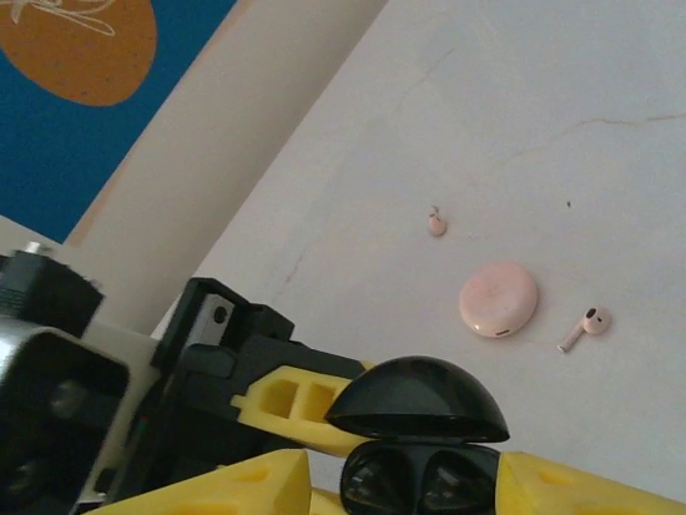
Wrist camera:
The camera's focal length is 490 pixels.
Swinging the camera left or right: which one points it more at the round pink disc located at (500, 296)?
Right.

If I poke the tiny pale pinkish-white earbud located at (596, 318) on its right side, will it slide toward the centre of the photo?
Yes.

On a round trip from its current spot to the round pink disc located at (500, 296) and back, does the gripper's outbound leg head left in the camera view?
No.

